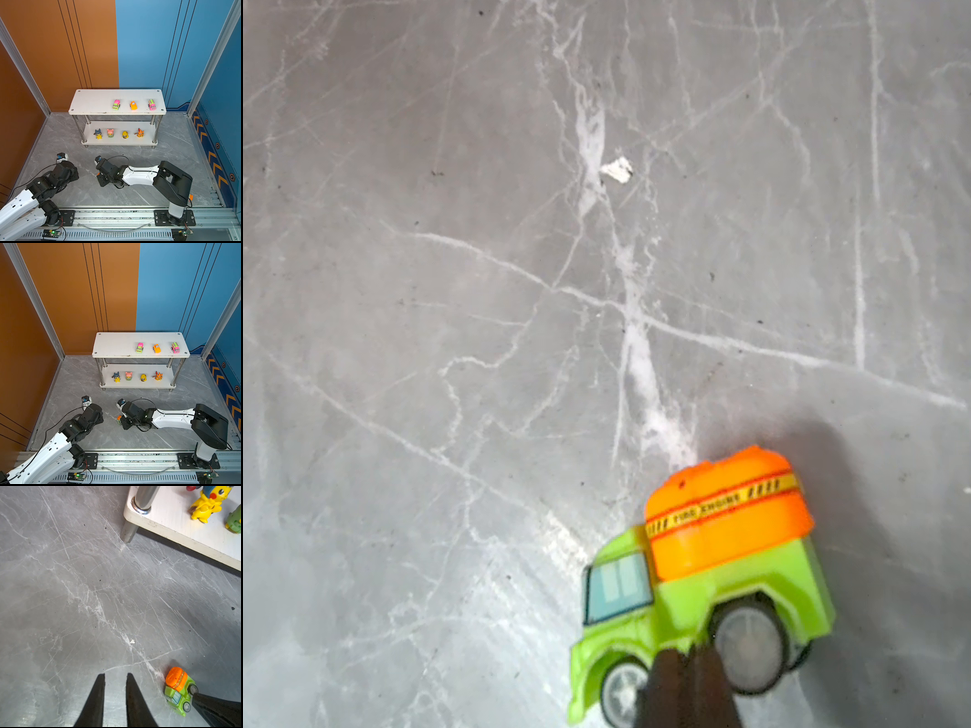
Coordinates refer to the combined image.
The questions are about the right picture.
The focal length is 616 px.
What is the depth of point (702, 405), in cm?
13.5
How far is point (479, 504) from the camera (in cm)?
14.6
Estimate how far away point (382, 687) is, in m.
0.146
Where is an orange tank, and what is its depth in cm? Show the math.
Position in the image: (734, 520)
Opposite edges: (645, 537), (798, 484)
Size in the image = sqrt((798 - 645)^2 + (537 - 484)^2) = 162 px
True size ≈ 2.9 cm
Distance from the camera = focal length * true size / size in the image = 616 * 2.9 / 162 = 11.0 cm
